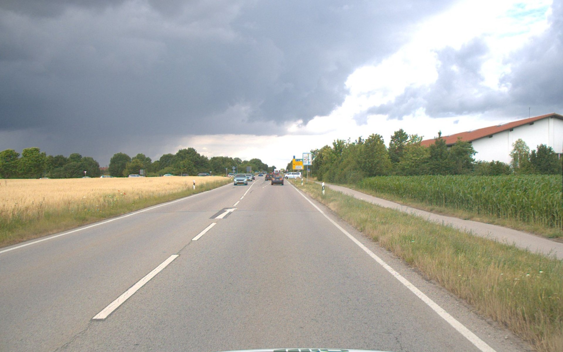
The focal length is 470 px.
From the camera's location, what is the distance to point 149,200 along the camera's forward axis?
26.0 meters

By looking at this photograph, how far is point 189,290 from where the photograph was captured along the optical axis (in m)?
6.27

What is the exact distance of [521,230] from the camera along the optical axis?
15.1 m

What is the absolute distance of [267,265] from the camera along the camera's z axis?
8028mm

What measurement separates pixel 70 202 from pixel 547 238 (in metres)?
16.7

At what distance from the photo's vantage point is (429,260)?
7466 mm

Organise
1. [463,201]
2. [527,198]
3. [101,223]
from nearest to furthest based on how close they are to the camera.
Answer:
[101,223] → [527,198] → [463,201]

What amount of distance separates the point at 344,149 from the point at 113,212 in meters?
62.5

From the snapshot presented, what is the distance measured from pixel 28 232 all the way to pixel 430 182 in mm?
24103

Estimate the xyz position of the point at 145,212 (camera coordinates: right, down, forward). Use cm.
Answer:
(-598, 160, 2017)

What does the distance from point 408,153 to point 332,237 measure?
2094 inches

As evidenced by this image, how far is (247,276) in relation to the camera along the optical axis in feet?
23.7

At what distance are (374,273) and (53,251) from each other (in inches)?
264

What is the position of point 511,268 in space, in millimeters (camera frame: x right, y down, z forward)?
(3125, 1263, 6552)

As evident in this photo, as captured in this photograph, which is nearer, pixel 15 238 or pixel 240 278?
pixel 240 278

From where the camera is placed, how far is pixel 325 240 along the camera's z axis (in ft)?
36.3

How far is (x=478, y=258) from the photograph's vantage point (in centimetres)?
741

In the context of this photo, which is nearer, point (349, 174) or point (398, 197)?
point (398, 197)

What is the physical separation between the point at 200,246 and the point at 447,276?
5306 mm

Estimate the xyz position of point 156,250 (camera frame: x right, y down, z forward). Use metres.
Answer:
(-2.64, 1.49, 9.62)

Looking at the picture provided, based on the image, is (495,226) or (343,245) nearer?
(343,245)

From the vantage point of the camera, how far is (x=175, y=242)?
10783 mm

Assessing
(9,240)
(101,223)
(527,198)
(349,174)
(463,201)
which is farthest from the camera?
(349,174)
